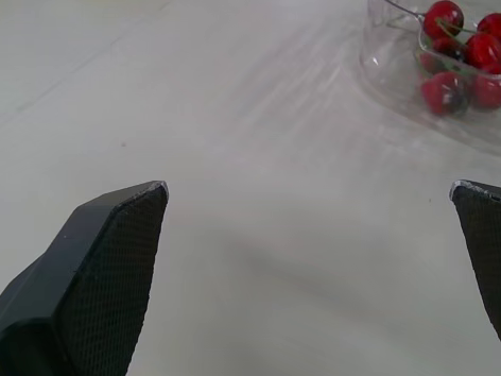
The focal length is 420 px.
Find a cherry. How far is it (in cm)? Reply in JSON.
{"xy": [445, 14], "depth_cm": 32.2}
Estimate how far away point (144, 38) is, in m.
0.33
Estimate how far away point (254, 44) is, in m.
0.33
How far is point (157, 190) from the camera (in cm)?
9.4
